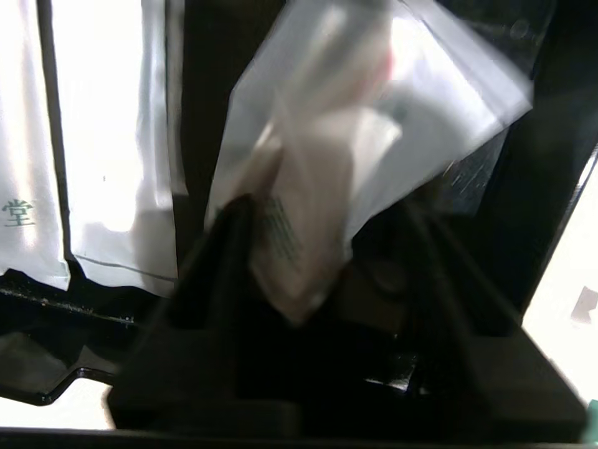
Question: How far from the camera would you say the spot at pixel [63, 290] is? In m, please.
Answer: 0.154m.

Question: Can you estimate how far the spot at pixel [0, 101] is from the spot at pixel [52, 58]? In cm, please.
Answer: 2.1cm.

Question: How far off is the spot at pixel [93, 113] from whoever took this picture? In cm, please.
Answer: 12.3cm.

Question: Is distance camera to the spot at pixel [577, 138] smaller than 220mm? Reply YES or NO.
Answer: YES.

